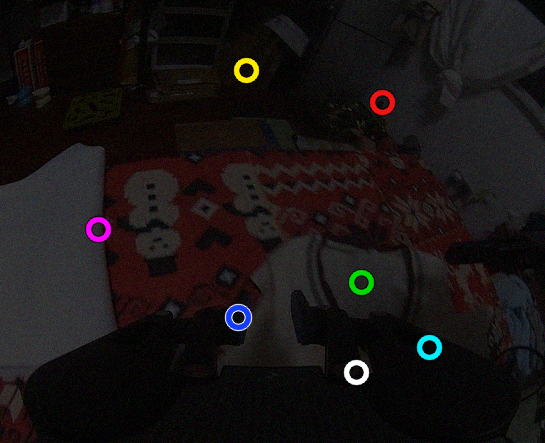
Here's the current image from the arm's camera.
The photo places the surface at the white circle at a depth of 61 millimeters.
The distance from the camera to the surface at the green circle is 305 millimeters.
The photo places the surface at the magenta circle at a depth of 212 millimeters.
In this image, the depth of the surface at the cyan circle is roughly 64 millimeters.
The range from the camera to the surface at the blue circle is 103 millimeters.
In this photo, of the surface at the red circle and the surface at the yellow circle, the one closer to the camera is the surface at the yellow circle.
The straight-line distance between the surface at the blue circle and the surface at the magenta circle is 198 millimeters.
